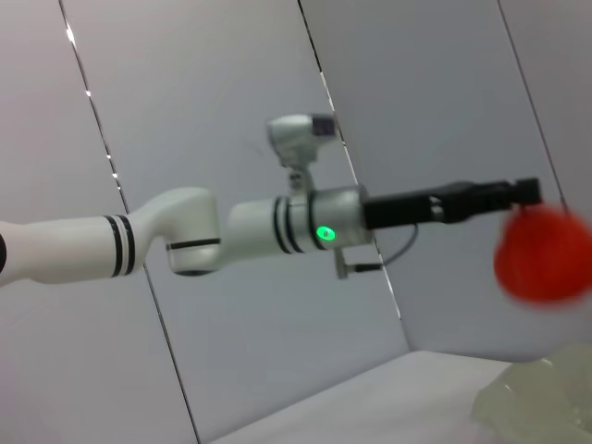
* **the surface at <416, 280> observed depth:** 38 in
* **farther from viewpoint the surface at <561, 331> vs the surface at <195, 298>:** the surface at <195, 298>
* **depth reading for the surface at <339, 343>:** 39 in
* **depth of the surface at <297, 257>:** 39 in
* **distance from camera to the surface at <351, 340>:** 39 in
